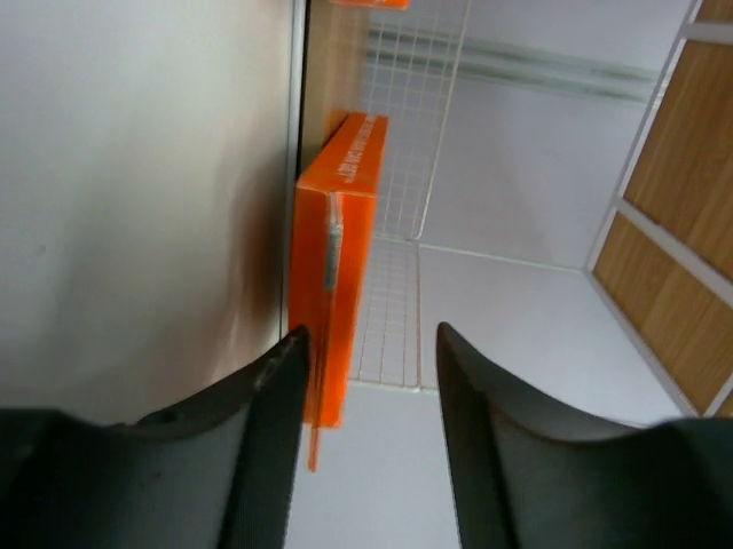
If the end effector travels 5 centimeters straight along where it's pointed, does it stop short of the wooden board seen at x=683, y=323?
Yes

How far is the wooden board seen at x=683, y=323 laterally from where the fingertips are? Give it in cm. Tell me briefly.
Close to 20.7 centimeters to the right.

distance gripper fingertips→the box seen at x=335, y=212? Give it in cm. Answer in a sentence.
Distance is 4.3 centimeters.

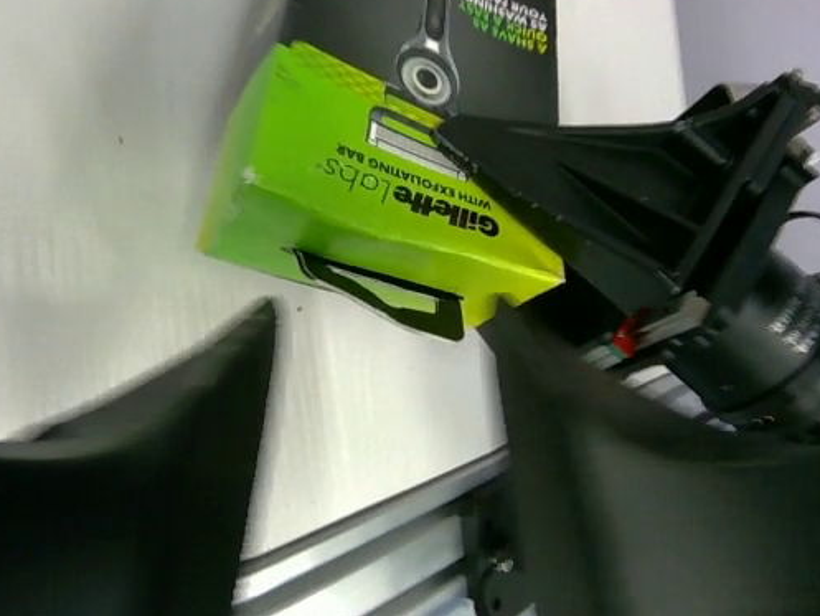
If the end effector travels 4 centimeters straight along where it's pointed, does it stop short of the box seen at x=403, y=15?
Yes

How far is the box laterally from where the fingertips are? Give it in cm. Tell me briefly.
Close to 0.7 centimeters to the right.

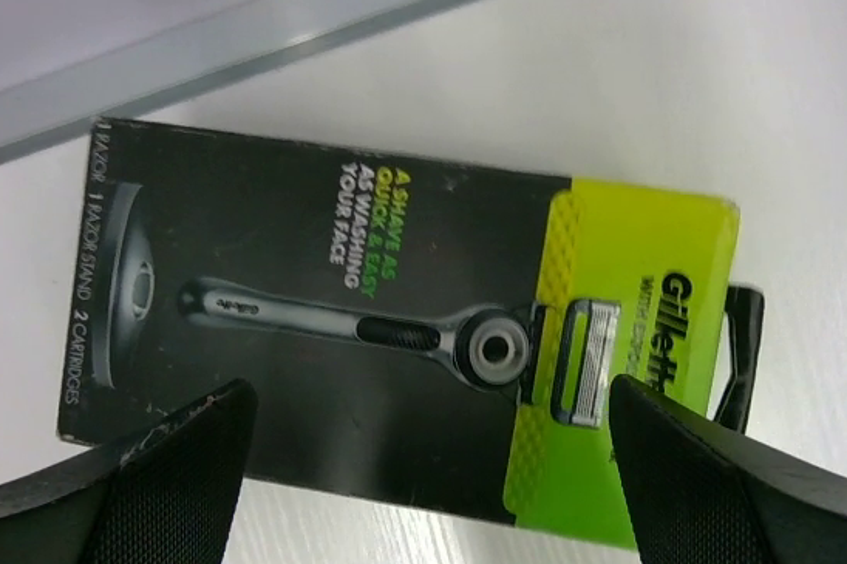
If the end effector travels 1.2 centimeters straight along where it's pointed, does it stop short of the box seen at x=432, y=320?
Yes

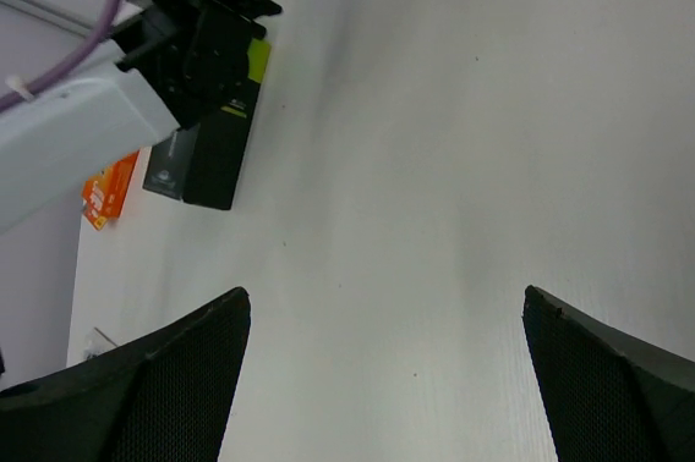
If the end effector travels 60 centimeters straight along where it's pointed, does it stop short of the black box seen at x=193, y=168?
No

